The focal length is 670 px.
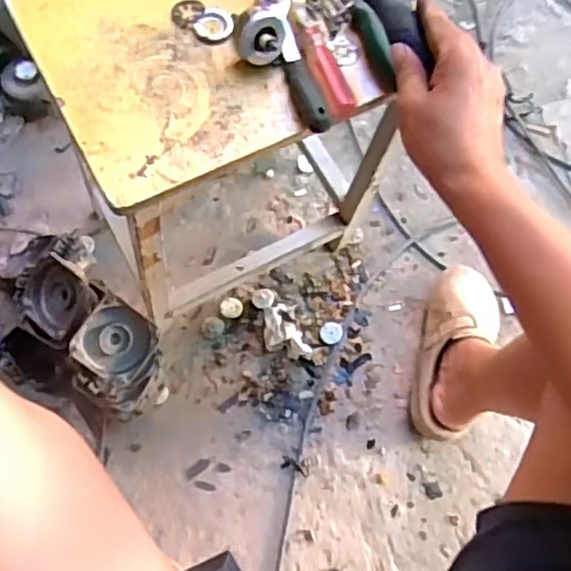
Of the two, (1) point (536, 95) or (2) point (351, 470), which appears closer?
(2) point (351, 470)

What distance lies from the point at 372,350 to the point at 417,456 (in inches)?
5.96

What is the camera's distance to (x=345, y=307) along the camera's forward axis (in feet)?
3.120

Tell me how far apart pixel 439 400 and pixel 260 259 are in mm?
291

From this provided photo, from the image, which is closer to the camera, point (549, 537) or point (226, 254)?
point (549, 537)

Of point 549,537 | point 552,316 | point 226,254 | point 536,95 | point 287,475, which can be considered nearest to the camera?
point 552,316

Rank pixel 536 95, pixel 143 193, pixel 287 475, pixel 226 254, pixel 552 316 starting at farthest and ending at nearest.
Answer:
pixel 536 95, pixel 226 254, pixel 287 475, pixel 143 193, pixel 552 316

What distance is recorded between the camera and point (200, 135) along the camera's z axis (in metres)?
0.529

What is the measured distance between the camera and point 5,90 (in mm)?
950

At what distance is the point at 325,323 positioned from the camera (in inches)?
36.97

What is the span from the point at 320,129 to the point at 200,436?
19.27 inches

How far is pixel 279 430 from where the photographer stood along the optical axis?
0.878 m

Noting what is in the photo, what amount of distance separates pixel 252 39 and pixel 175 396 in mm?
511

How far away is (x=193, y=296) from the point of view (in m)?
0.834

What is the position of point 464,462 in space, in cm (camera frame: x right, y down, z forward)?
(23.5, 23.3, 89.3)

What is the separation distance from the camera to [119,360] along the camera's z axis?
76.2 cm

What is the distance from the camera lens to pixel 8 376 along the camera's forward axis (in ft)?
2.833

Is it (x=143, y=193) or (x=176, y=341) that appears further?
(x=176, y=341)

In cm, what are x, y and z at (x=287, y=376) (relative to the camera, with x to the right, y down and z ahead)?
(0.2, 12.2, 90.3)

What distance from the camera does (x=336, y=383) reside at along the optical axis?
0.913 metres

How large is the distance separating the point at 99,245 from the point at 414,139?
0.613 m

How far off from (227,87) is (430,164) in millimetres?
197

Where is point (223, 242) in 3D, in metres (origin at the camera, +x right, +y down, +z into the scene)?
(-0.090, -0.063, 0.962)
